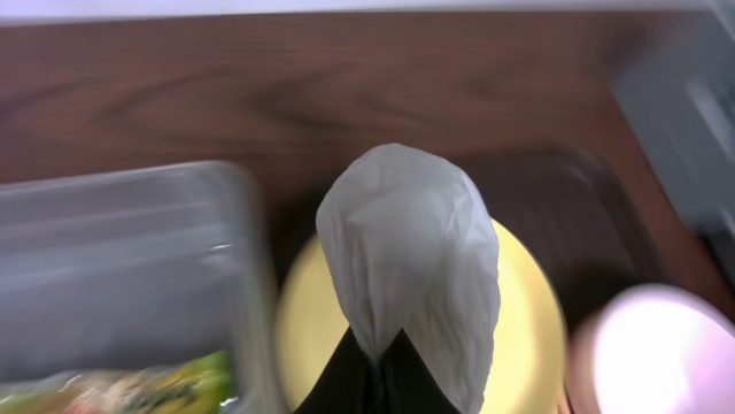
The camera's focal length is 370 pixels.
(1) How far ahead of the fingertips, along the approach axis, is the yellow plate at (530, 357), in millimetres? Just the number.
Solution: 113
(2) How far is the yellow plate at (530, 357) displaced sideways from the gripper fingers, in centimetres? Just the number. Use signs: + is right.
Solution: 11.0
